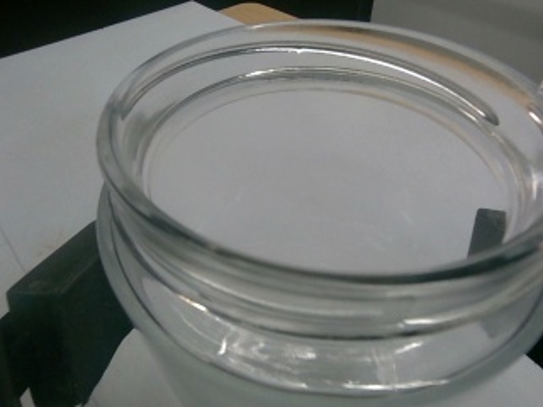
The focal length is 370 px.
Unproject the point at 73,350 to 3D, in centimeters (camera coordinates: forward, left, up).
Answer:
(6.4, 3.4, -2.6)

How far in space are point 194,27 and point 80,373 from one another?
16.27 inches

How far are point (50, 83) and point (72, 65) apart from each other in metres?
0.034

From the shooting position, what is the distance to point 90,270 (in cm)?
6.8

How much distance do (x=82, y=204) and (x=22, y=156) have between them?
0.073m

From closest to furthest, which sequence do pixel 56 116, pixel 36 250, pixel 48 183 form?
pixel 36 250
pixel 48 183
pixel 56 116

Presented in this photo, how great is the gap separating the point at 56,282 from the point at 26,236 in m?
0.181

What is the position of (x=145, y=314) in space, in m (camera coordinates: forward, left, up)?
(0.068, 0.023, -0.020)

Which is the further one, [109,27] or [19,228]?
[109,27]

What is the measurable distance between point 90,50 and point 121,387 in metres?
0.337

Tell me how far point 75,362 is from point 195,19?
1.423ft

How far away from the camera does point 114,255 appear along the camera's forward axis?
7.2 cm

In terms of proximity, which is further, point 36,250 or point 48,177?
point 48,177

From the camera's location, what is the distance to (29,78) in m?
0.331

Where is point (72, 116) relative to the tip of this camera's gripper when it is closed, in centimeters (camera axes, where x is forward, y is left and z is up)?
(17.9, 16.8, 7.5)

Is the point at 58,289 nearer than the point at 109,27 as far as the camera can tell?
Yes

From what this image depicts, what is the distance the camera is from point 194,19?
0.423 m

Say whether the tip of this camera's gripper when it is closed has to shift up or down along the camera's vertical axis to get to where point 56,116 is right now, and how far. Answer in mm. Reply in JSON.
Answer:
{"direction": "up", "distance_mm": 75}

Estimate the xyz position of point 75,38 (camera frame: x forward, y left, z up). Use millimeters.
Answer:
(386, 205, 174)

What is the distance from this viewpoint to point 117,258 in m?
0.071

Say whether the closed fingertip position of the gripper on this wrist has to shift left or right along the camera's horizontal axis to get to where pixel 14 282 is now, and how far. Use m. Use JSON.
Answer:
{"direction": "left", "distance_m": 0.143}

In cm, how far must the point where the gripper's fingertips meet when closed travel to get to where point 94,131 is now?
22.9

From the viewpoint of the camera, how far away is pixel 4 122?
0.936 feet

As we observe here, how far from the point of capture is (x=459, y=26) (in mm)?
1306

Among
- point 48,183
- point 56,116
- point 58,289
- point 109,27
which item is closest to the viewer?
point 58,289

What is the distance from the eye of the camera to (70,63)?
1.145 ft

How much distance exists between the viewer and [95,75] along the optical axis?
0.336 m
